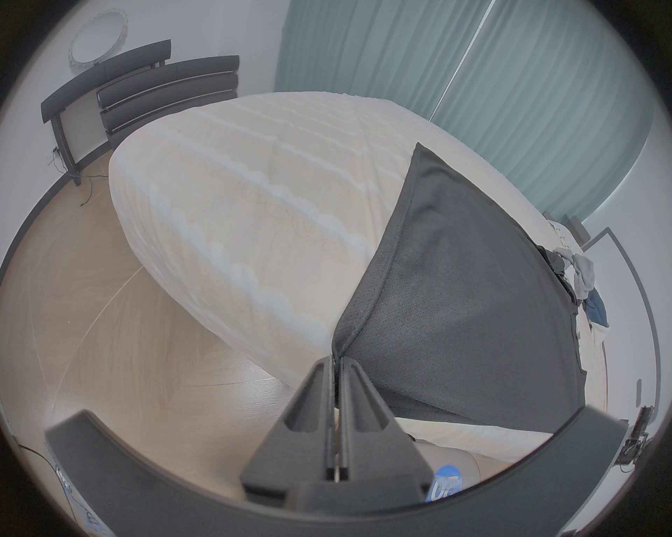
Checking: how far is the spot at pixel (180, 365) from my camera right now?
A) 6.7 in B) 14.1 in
B) 14.1 in
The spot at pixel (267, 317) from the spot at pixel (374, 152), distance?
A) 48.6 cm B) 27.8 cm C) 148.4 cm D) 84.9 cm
B) 27.8 cm
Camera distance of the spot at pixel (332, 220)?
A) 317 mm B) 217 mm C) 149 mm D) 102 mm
C) 149 mm
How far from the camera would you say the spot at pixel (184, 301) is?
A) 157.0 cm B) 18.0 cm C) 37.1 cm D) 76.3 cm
B) 18.0 cm
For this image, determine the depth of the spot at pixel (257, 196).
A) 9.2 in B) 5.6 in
B) 5.6 in
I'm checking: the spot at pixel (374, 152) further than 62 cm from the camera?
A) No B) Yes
A) No
